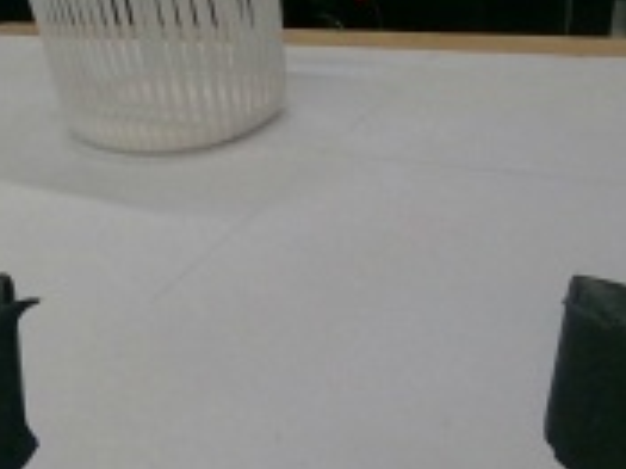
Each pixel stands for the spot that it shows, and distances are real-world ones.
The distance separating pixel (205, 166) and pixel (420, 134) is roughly 10 cm.
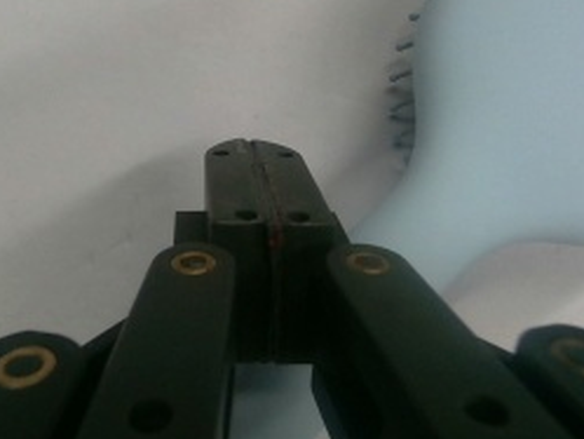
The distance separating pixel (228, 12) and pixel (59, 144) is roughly 5 cm.
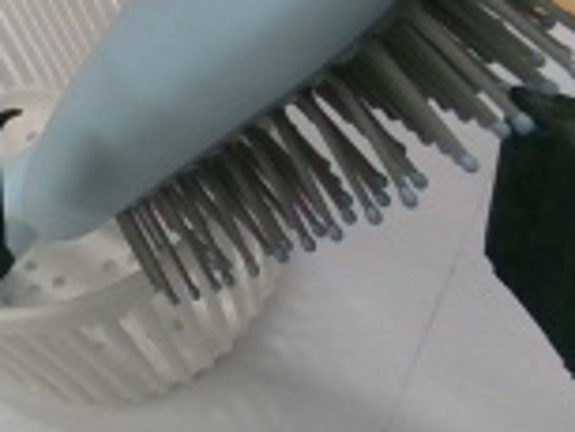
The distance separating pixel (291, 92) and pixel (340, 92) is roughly 1 cm.
